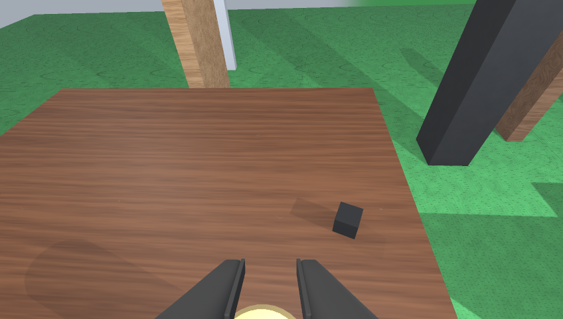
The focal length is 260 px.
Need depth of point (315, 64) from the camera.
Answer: ~258.8 centimeters
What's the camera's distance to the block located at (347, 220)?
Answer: ~31.3 centimeters
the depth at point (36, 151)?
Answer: ~47.3 centimeters
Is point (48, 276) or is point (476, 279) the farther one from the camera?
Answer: point (476, 279)
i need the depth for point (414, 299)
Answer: ~27.5 centimeters
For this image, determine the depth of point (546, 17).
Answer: ~97.1 centimeters
